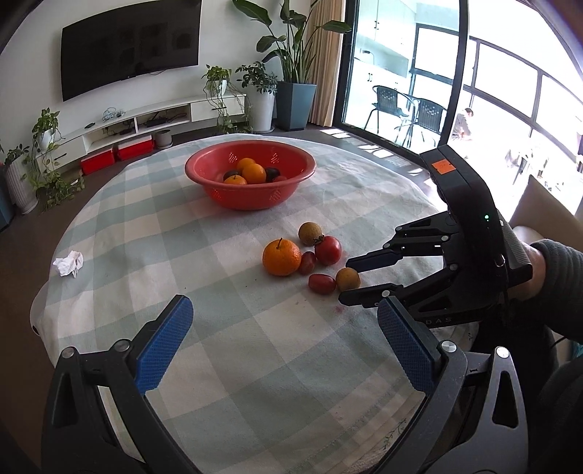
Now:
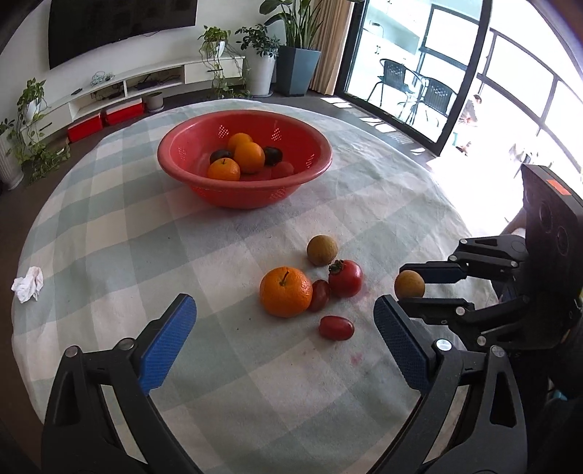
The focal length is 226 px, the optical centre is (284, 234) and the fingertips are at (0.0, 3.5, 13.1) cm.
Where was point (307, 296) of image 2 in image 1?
[297, 257]
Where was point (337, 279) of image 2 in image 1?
[320, 248]
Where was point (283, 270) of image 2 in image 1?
[279, 240]
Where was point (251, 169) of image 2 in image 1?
[256, 183]
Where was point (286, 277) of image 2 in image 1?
[280, 243]
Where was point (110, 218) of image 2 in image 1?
[144, 219]
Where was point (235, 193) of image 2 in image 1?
[243, 192]
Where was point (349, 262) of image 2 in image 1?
[329, 237]
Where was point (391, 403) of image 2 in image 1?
[375, 346]
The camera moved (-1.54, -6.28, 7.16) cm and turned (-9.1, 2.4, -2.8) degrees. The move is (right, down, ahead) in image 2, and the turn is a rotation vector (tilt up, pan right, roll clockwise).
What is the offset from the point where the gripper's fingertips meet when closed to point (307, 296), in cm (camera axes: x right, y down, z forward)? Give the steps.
Same point in image 1: (297, 257)
Lens distortion: small
Without the rotation = (297, 257) rotated by (9.1, -2.4, 2.8) degrees = (287, 221)
Disparity in y = 221 - 296 = -75 px
Pixels from centre = 221 - 234 = -13 px
Depth = (focal length * move down - pixels from centre * move ahead) / disparity = (226 * (-6.28) - (-13) * 7.16) / (-75) = (-1419.28 - (-93.08)) / (-75) = -1326.2 / (-75) = 17.7 cm
Right of the camera = (x - centre x) * depth / focal length = (307 - 284) * 17.7 / 226 = 1.8 cm
Down from the camera = (y - centre y) * depth / focal length = (296 - 234) * 17.7 / 226 = 4.9 cm
From the fingertips = (right, down, depth) - fingertips = (1.8, 4.9, 17.7) - (0.0, 3.5, 13.1) = (1.8, 1.4, 4.6) cm
Is that point where the fingertips would close? no
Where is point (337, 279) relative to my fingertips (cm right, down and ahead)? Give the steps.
Same point in image 1: (320, 248)
Lens distortion: small
Without the rotation = (320, 248) rotated by (9.1, -2.4, 2.8) degrees = (311, 214)
Disparity in y = 214 - 279 = -65 px
Pixels from centre = 214 - 234 = -20 px
Depth = (focal length * move down - pixels from centre * move ahead) / disparity = (226 * (-6.28) - (-20) * 7.16) / (-65) = (-1419.28 - (-143.2)) / (-65) = -1276.08 / (-65) = 19.6 cm
Right of the camera ≈ 4.8 cm
Down from the camera ≈ 4.0 cm
From the fingertips = (right, down, depth) - fingertips = (4.8, 4.0, 19.6) - (0.0, 3.5, 13.1) = (4.8, 0.5, 6.5) cm
Is that point where the fingertips would close? no
